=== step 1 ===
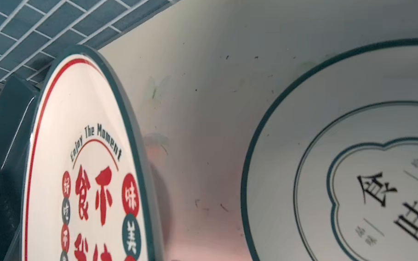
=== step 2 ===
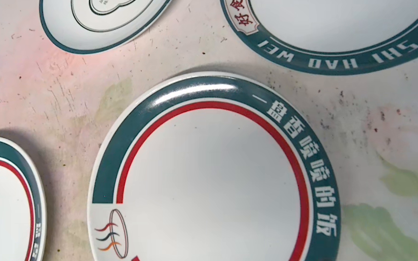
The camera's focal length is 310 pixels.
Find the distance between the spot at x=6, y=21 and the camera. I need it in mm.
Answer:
360 millimeters.
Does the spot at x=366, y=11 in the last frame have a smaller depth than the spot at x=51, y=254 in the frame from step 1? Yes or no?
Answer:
No.
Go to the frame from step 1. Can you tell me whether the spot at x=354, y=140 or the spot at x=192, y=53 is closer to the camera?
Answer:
The spot at x=354, y=140.
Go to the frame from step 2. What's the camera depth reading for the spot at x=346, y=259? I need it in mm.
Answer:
222 millimeters.
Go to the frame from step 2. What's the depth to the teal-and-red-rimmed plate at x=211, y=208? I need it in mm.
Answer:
247 millimeters.
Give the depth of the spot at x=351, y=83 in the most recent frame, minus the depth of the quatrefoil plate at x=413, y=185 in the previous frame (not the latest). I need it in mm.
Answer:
40 millimeters.
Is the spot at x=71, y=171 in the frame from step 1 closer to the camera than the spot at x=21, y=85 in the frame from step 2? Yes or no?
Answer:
Yes.
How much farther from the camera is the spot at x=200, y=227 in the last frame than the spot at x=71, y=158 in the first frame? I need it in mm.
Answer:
50 millimeters.
